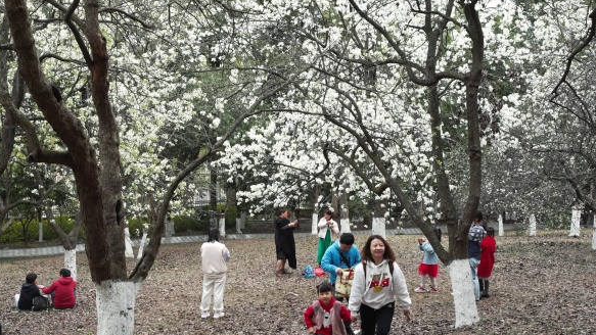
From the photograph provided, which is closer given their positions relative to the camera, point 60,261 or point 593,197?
point 593,197

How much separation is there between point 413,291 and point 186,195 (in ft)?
41.4

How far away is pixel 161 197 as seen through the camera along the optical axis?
2546 cm

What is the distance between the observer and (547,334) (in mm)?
10025

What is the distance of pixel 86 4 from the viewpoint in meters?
8.34

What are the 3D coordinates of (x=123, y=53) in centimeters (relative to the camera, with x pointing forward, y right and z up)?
(1554, -368, 240)

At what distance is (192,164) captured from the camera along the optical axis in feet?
26.0

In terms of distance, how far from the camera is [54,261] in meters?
26.9

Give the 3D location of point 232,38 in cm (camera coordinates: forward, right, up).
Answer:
(864, -76, 151)

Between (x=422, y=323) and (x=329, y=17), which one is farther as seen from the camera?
(x=329, y=17)

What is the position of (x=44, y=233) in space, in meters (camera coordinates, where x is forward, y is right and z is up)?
(35.48, -12.22, -3.18)

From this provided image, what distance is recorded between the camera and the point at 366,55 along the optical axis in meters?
13.1

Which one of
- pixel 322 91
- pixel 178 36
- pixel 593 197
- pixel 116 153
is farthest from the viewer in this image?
pixel 593 197

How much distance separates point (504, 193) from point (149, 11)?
18184 millimetres

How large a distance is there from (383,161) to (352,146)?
1869 mm

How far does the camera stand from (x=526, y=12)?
579 inches

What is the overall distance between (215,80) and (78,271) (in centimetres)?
1136

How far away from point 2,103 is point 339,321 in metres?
4.33

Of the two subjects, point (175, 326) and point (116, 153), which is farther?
point (175, 326)

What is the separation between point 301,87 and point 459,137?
1312 cm

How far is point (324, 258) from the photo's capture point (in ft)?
33.5

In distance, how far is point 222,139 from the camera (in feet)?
25.4

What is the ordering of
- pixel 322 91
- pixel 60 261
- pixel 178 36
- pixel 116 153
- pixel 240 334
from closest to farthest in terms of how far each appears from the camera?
pixel 116 153 < pixel 178 36 < pixel 240 334 < pixel 322 91 < pixel 60 261
